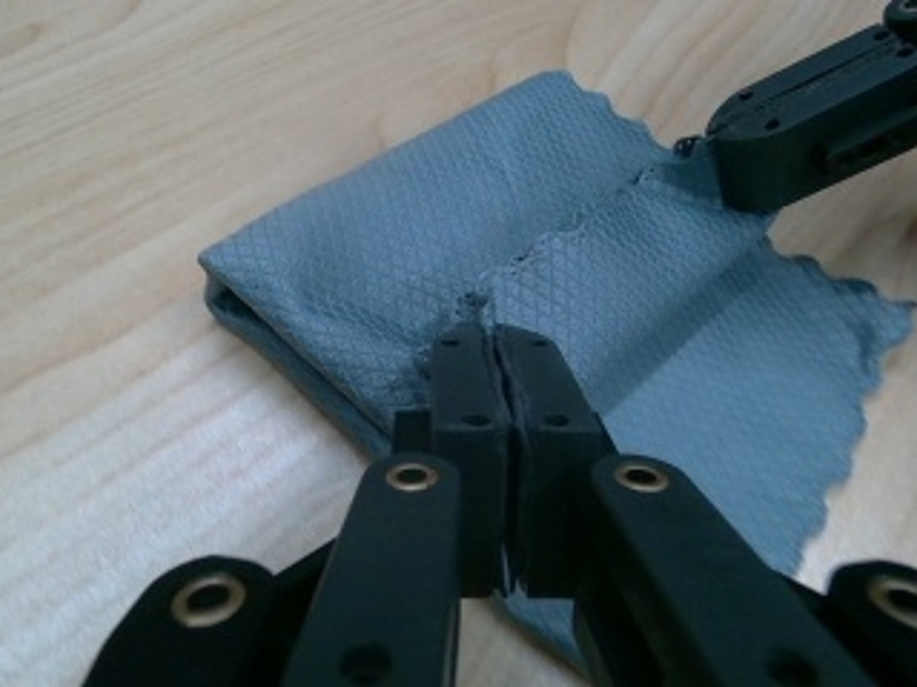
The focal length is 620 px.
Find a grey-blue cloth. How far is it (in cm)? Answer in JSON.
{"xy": [531, 221], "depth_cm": 14.6}
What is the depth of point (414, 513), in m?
0.07
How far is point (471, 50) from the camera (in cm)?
21.0
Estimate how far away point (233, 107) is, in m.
0.18
